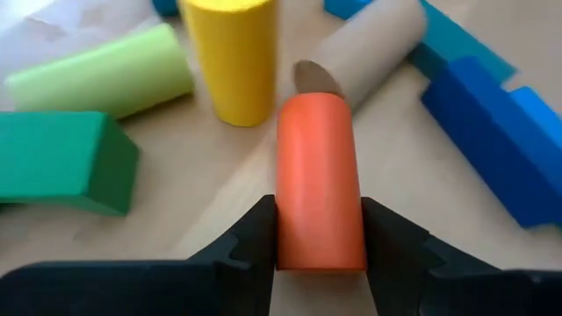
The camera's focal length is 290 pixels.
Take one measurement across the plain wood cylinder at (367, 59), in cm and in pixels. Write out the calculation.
True size ≈ 3.1 cm
Endpoints: (341, 27), (385, 80)
Size in pixels = √((385 - 341)² + (80 - 27)²) = 69 px
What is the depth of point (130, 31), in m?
0.148
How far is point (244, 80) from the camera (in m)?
0.099
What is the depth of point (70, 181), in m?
0.084
